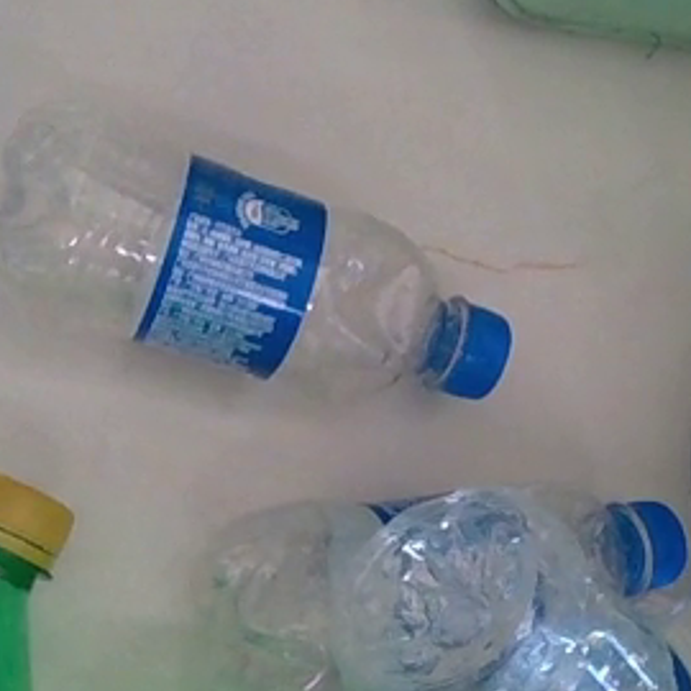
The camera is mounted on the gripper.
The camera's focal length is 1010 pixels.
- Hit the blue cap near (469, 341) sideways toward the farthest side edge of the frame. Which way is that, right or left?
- left
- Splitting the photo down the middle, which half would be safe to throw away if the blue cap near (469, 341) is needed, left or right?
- left
